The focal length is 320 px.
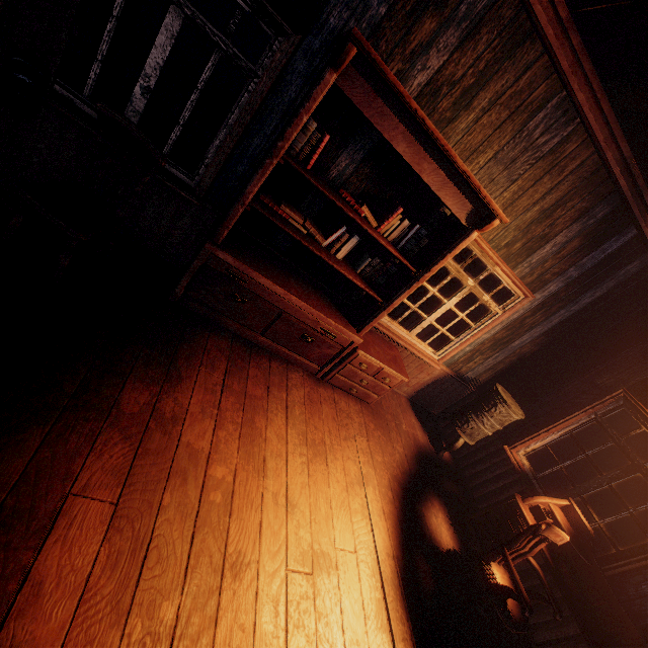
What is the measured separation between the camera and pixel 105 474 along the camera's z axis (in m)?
1.95

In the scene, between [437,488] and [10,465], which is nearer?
[10,465]

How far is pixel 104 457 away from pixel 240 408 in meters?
1.13

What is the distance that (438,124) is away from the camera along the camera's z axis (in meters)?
3.04

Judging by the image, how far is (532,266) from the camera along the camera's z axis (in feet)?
13.6

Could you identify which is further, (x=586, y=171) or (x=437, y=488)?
(x=437, y=488)

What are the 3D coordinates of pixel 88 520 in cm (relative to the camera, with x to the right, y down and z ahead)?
(-127, 106, 174)

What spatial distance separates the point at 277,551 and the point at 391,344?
299cm

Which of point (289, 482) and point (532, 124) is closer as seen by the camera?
point (289, 482)

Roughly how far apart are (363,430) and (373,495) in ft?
2.67

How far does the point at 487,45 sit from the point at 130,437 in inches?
162

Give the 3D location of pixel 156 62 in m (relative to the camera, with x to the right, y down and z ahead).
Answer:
(-1.34, -2.10, 2.60)

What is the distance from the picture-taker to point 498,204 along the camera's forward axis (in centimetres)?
358

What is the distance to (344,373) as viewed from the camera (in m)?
4.10

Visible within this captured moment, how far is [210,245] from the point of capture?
2.90 meters

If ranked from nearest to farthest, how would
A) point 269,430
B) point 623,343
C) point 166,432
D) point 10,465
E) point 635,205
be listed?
point 10,465, point 166,432, point 269,430, point 635,205, point 623,343

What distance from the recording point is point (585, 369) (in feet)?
14.8

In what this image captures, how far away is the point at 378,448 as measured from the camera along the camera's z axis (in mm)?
4027

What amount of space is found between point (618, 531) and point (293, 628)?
31.9ft

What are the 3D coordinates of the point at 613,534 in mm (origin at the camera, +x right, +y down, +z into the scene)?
(6772, 4922, 7590)

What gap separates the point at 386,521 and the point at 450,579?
2.94 ft

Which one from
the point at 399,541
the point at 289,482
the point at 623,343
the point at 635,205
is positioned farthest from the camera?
the point at 623,343

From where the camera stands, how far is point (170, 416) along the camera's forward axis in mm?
2459
